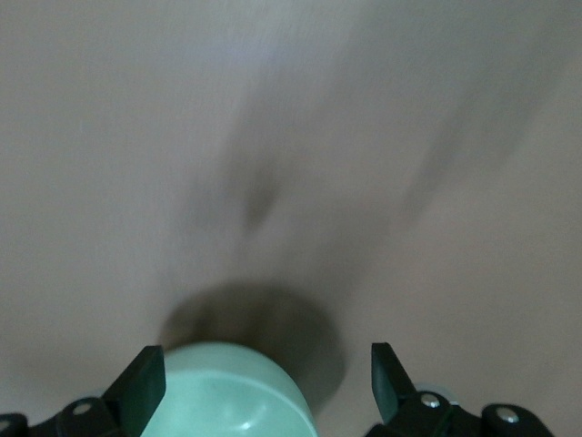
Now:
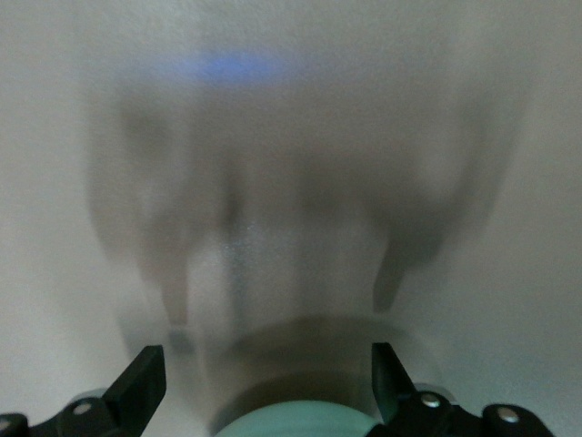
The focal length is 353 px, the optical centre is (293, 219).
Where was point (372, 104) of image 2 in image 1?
[363, 158]
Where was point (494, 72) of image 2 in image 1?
[433, 168]
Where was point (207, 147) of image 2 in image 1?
[260, 145]
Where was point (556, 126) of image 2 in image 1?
[459, 212]
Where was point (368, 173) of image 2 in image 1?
[347, 198]
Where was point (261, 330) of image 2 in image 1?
[236, 282]
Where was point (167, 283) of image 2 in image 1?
[190, 222]
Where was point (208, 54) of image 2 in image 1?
[285, 95]
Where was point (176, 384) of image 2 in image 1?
[154, 304]
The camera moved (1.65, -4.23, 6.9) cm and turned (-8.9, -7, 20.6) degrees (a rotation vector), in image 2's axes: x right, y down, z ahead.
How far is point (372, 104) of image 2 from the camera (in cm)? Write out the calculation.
In image 1: (363, 158)
Lens distortion: small
With the camera's turn undone = (363, 158) rotated by (8.9, 7, -20.6) degrees = (374, 67)
Disparity in y = 67 - 104 = -37 px
Pixels from centre = 67 - 219 = -152 px
Depth = (focal length * move down - pixels from centre * move ahead) / disparity = (353 * (-4.23) - (-152) * 6.9) / (-37) = (-1493.19 - (-1048.8)) / (-37) = -444.39 / (-37) = 12.0 cm
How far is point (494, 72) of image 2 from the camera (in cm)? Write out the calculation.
In image 1: (433, 168)
Lens distortion: small
With the camera's turn undone = (433, 168) rotated by (8.9, 7, -20.6) degrees = (452, 47)
Disparity in x = 452 - 494 = -42 px
Pixels from centre = 452 - 293 = 159 px
Depth = (focal length * move right - pixels from centre * move ahead) / disparity = (353 * 1.65 - 159 * 6.9) / (-42) = (582.45 - 1097.1) / (-42) = -514.65 / (-42) = 12.3 cm
